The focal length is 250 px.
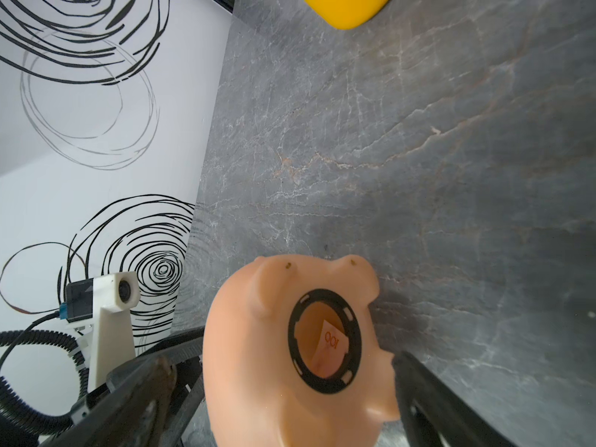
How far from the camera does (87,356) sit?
194 mm

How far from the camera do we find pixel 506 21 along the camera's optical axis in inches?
5.59

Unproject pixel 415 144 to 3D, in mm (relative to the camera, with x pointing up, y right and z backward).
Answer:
(48, 76, -170)

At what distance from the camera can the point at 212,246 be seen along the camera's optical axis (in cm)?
38.6

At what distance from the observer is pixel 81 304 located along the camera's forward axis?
0.640ft

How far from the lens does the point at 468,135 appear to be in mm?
148

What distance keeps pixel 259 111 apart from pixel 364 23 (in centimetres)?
16.1

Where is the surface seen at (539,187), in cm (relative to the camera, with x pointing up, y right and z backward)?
(1.5, 11.1, -12.4)

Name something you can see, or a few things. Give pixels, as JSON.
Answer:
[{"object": "black ring", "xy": [293, 336]}]

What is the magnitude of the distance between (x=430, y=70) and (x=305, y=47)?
156mm

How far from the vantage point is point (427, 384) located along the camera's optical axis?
7.8 cm

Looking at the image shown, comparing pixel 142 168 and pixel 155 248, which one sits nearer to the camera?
pixel 142 168

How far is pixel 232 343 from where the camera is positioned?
0.374ft

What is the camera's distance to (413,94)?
0.575 feet

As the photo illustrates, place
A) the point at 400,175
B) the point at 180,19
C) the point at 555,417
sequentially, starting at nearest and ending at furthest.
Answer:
the point at 555,417, the point at 400,175, the point at 180,19

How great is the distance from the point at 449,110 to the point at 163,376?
7.59 inches

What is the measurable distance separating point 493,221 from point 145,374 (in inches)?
6.50

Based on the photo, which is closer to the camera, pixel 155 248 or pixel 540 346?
pixel 540 346
